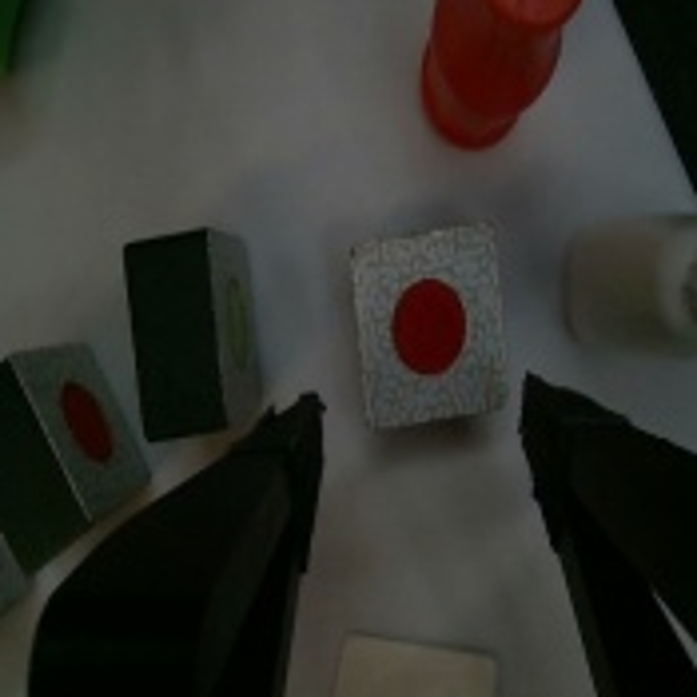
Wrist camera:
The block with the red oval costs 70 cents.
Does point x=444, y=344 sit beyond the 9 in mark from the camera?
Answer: No
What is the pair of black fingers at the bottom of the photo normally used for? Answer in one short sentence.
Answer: They are normally used for gripping and picking up objects.
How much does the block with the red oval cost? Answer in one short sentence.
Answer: The block with the red oval costs 70 cents.
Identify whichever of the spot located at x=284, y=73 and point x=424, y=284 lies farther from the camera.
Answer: The spot located at x=284, y=73
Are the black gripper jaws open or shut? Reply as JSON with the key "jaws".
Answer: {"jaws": "open"}
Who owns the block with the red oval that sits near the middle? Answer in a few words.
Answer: Can't tell from the photo.
